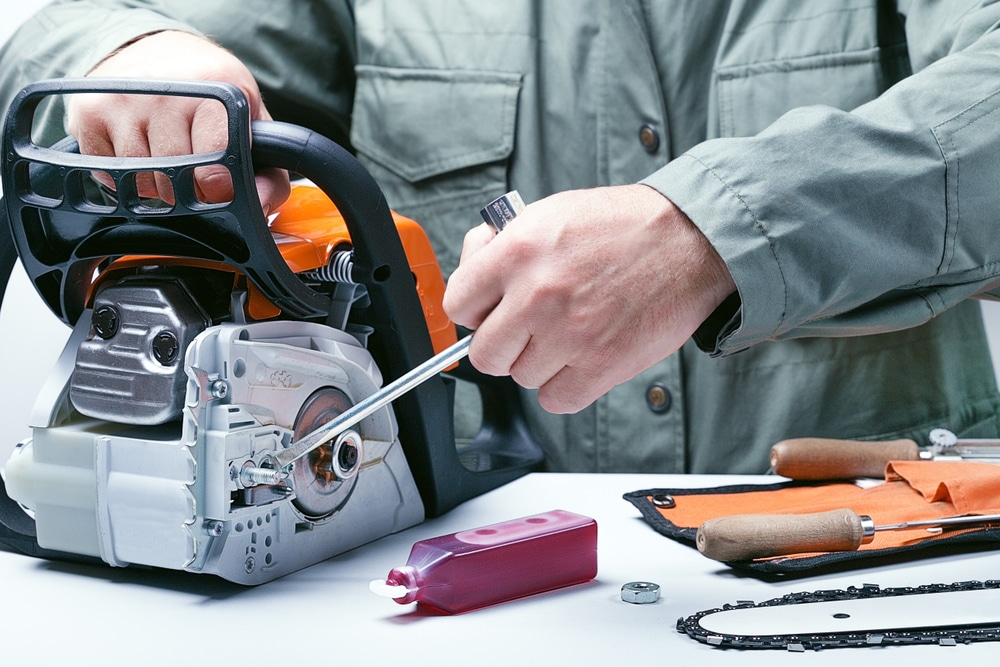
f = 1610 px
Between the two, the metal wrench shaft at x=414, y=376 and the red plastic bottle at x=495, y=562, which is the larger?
The metal wrench shaft
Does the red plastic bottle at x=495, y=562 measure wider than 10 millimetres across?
Yes
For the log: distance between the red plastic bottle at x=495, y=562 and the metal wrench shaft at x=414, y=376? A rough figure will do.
About 92 millimetres
